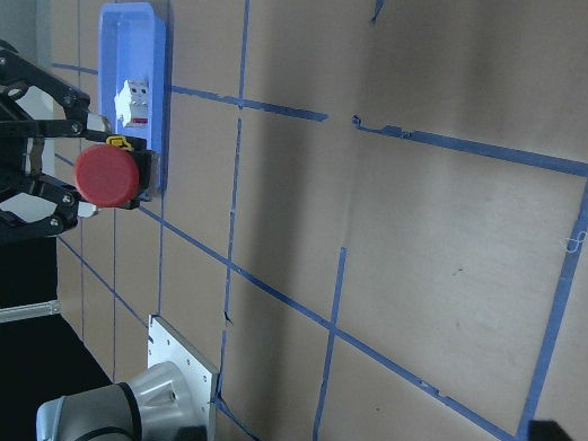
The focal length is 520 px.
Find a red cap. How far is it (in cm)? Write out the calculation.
Location: (104, 173)
Endpoints: (75, 175), (138, 175)
Size in pixels = 138 - 75 = 63 px
Actual size: about 4.3 cm
Distance from the camera = focal length * actual size / size in pixels = 520 * 4.3 / 63 = 35.5 cm
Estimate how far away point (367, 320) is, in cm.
57.8
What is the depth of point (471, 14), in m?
0.441
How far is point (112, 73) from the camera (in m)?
1.050
